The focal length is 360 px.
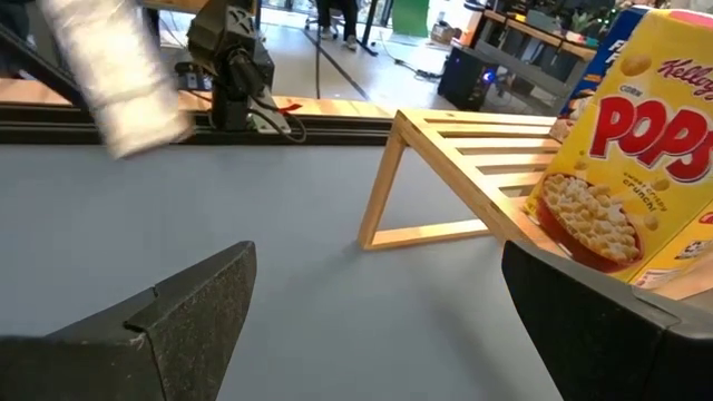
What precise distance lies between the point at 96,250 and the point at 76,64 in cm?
17.2

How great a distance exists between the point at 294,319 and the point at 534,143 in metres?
0.271

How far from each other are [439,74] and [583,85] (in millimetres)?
3595

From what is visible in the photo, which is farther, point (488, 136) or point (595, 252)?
point (488, 136)

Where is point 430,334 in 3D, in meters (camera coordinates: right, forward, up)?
(0.072, 0.339, -0.129)

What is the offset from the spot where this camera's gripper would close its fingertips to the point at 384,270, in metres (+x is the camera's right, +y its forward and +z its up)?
(0.023, 0.284, -0.060)

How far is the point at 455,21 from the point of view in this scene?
14.388ft

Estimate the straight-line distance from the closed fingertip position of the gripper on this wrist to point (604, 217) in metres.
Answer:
0.139

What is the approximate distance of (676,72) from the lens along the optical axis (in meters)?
0.154

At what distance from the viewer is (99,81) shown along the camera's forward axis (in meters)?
0.237

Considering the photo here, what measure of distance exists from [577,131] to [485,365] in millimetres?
230

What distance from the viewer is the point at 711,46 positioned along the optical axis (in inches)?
5.68

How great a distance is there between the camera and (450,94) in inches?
130.54

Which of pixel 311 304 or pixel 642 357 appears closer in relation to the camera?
pixel 642 357

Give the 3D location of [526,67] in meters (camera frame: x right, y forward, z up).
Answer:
(1.444, 3.005, 1.090)

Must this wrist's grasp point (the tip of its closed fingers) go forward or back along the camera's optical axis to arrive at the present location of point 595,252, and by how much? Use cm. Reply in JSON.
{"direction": "forward", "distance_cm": 7.9}

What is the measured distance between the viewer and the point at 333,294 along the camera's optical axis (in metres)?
0.351

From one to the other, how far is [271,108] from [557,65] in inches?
119.58

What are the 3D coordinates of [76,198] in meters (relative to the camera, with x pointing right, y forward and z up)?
(-0.287, 0.369, -0.001)

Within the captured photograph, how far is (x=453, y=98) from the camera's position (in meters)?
3.296

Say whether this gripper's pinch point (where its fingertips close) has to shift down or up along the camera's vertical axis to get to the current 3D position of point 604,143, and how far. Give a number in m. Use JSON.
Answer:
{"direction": "up", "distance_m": 0.046}

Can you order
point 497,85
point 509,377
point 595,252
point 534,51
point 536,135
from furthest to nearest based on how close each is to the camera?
point 497,85
point 534,51
point 536,135
point 509,377
point 595,252

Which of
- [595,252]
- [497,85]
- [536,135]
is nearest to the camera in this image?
[595,252]

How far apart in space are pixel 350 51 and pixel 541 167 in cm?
373.4

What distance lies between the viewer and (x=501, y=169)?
0.284 metres

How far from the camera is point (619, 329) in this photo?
6.6 centimetres
